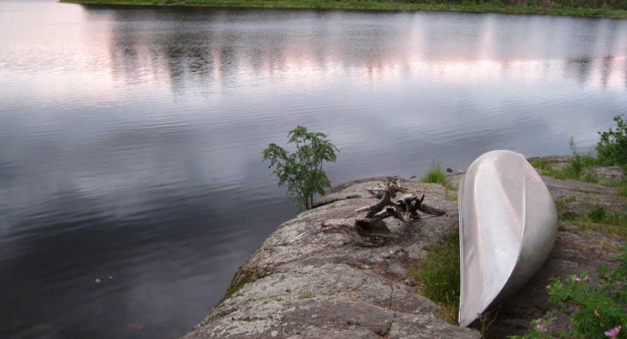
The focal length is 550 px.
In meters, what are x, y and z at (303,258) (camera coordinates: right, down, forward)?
(-0.13, 1.14, 7.12)

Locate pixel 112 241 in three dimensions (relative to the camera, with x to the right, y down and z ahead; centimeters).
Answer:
(-375, 134, 1035)

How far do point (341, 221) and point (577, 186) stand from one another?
5350mm

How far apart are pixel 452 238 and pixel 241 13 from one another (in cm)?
5335

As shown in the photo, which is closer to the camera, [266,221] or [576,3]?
[266,221]

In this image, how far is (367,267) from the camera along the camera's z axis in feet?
21.5

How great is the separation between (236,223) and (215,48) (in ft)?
79.3

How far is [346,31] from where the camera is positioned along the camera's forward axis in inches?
1766

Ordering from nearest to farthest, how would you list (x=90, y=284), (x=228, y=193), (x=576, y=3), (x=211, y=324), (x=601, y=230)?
(x=211, y=324) → (x=601, y=230) → (x=90, y=284) → (x=228, y=193) → (x=576, y=3)

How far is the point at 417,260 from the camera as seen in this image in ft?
22.0

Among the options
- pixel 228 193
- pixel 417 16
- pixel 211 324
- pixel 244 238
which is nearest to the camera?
pixel 211 324

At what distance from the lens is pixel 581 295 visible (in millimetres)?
4035

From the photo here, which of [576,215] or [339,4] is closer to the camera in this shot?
[576,215]

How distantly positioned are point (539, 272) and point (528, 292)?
0.45 metres

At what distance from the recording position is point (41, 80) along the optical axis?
77.9ft

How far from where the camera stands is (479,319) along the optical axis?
5.11 metres

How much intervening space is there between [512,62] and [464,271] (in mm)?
29593

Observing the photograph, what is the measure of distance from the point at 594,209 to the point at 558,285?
501 centimetres

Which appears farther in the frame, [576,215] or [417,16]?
[417,16]

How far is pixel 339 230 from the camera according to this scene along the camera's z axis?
746 cm

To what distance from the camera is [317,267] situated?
258 inches

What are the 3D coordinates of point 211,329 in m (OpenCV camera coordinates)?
(-0.97, 1.53, 5.30)

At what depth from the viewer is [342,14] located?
2378 inches
